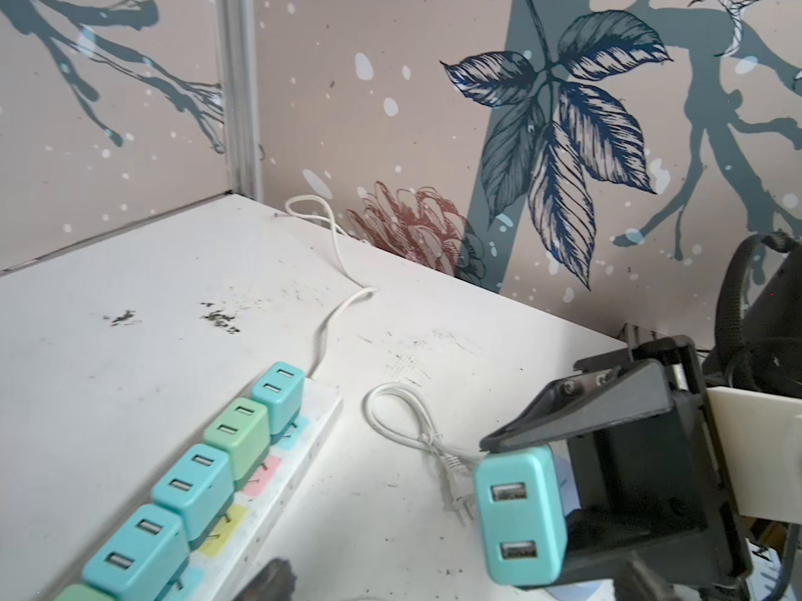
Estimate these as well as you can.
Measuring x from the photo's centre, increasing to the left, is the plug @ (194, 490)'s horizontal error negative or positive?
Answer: Positive.
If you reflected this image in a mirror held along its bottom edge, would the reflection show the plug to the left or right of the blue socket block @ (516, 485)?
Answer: Left.
